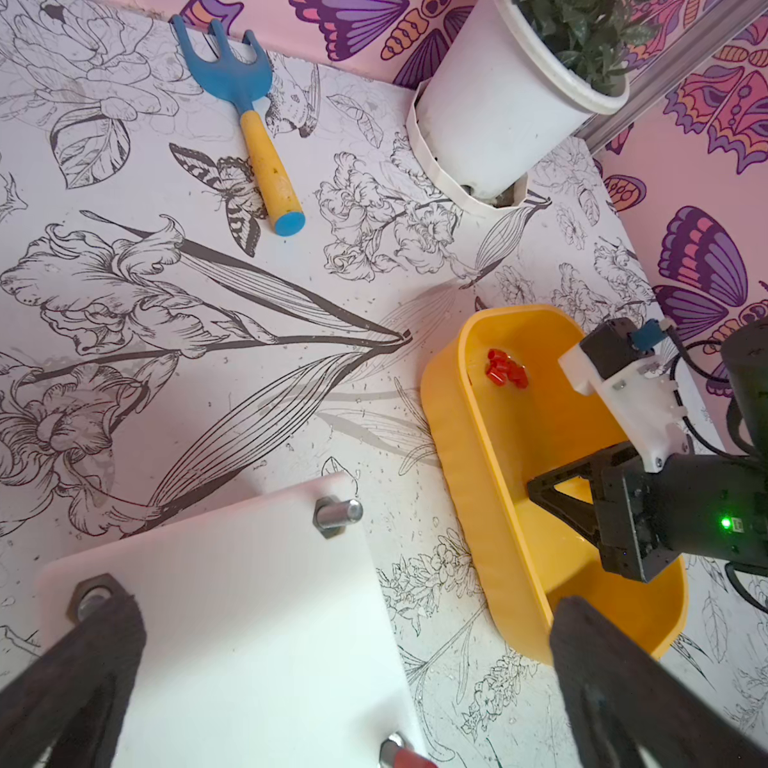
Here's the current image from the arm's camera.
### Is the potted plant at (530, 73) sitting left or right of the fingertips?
right

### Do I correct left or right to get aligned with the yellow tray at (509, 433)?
right

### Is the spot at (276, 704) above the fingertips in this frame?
no

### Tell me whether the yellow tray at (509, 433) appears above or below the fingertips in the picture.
above

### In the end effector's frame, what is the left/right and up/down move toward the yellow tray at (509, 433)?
14.2 cm right, 12.7 cm down

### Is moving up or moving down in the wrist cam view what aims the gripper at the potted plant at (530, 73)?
up

